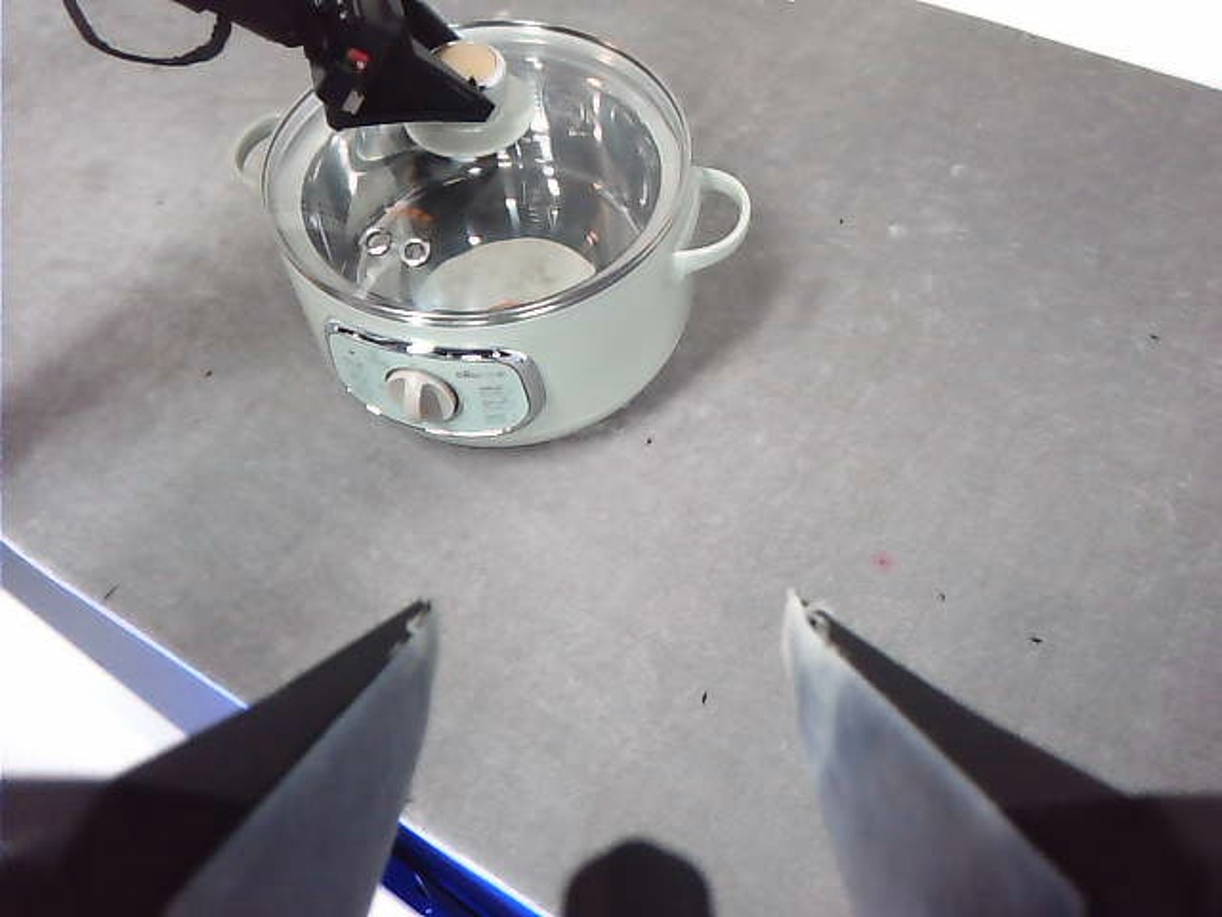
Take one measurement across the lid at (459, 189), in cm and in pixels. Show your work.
Real span ≈ 23.3 cm
Opposite edges: (293, 263), (670, 97)
Span in the image = √((670 − 293)² + (263 − 97)²) = 412 px
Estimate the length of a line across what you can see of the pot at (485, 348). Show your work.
Real span ≈ 23.2 cm
Opposite edges: (311, 323), (690, 147)
Span in the image = √((690 − 311)² + (323 − 147)²) = 418 px
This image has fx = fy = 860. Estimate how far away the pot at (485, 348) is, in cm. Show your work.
Distance from the camera = focal length × real span ÷ span in the image = 860 × 23.2 ÷ 418 = 47.7 cm
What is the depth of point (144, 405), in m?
0.564
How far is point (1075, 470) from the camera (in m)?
0.527
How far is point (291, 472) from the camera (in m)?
0.538
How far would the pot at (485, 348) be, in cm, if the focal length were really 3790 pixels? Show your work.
Distance from the camera = focal length × real span ÷ span in the image = 3790 × 23.2 ÷ 418 = 210.4 cm
